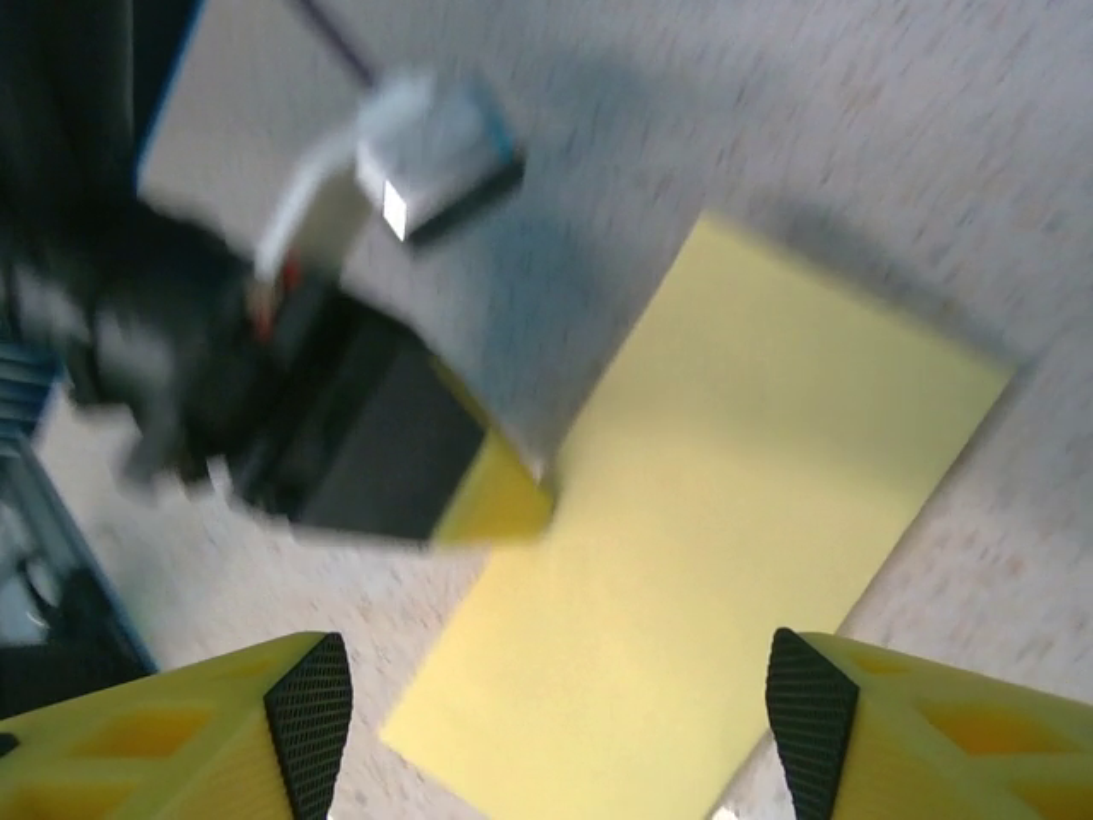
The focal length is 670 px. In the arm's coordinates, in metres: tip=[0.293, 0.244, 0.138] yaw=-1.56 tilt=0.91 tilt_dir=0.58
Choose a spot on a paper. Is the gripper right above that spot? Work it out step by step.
Paper: pixel (776, 419)
Spot straight below the gripper: (810, 626)
Gap right in the picture ≈ 0.002 m
Gap up in the picture ≈ 0.057 m
Picture right, in the arm's axes = (cos(yaw), sin(yaw)) = (cos(-1.56), sin(-1.56)) = (0.011, -1.000)
Picture up, in the arm's axes = (-sin(yaw), cos(yaw)) = (1.000, 0.011)
Move = gap right × picture right + gap up × picture up = 0.002 × (0.011, -1.000) + 0.057 × (1.000, 0.011) = (0.057, -0.001) m
New position = tip + move = (0.293, 0.244) + (0.057, -0.001) = (0.350, 0.243) m
Distance to move = √(0.057² + (-0.001)²) = 0.057 m
Lined up (within 0.02 m)? 0.057 ≥ 0.02, so no
